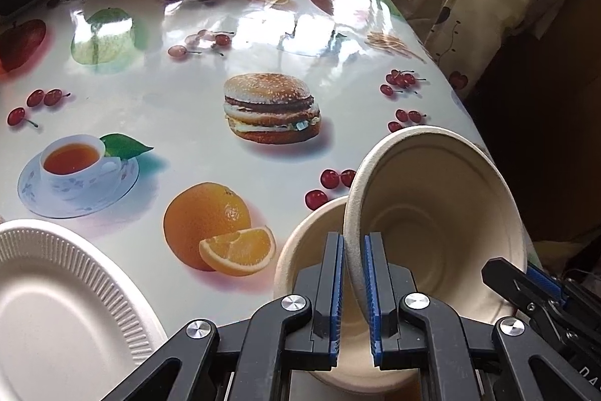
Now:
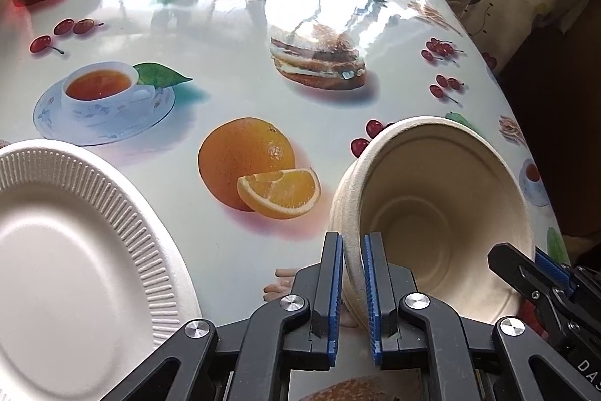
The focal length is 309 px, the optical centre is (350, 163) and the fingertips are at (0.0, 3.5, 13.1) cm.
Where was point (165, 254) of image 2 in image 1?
[141, 317]
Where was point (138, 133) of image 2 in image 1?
[109, 205]
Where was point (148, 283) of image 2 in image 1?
[130, 340]
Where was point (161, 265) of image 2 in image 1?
[139, 325]
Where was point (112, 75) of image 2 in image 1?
[81, 148]
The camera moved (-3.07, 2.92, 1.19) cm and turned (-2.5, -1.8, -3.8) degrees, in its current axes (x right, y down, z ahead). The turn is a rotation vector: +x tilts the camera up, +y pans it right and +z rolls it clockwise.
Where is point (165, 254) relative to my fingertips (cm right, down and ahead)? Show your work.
Same point in image 1: (141, 317)
Lens distortion: too large to triangulate
Depth ≈ 12.1 cm
Right of the camera ≈ -8.6 cm
Down from the camera ≈ 4.3 cm
Offset = (right, down, depth) - fingertips = (-8.6, 4.3, 12.1) - (0.0, 3.5, 13.1) = (-8.6, 0.8, -1.0) cm
If I closed now, would that point be between the fingertips? no
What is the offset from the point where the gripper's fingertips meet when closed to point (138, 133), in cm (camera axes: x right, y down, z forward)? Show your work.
Same point in image 1: (109, 205)
Lens distortion: too large to triangulate
Depth ≈ 15.9 cm
Right of the camera ≈ -13.2 cm
Down from the camera ≈ -1.8 cm
Offset = (right, down, depth) - fingertips = (-13.2, -1.8, 15.9) - (0.0, 3.5, 13.1) = (-13.2, -5.3, 2.8) cm
If I closed now, would that point be between the fingertips? no
